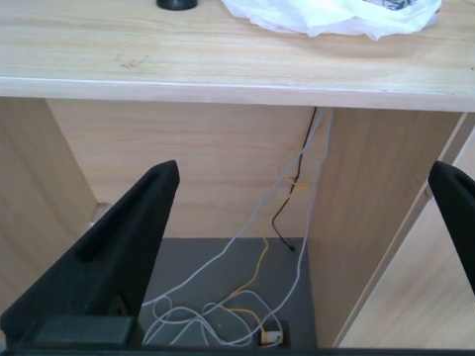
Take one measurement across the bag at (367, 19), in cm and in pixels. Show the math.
True size ≈ 20.9 cm
Edge pixels: (249, 19), (432, 19)
Size in the image = 432 − 249 = 183 px
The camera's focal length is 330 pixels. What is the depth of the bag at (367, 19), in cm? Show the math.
Depth = focal length × true size / size in the image = 330 × 20.9 / 183 = 37.7 cm
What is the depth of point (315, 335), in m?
1.087
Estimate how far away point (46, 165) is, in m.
0.817
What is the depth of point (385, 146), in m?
0.542
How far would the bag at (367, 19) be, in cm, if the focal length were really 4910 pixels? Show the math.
Depth = focal length × true size / size in the image = 4910 × 20.9 / 183 = 560.8 cm
